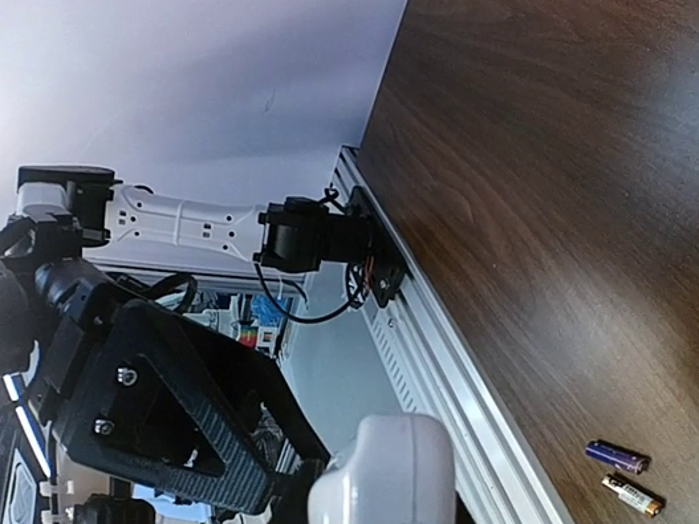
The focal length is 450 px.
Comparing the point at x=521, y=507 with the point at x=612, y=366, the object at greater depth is the point at x=521, y=507.
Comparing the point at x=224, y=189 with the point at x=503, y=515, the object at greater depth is the point at x=224, y=189.
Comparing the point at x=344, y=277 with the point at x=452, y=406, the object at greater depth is the point at x=344, y=277.
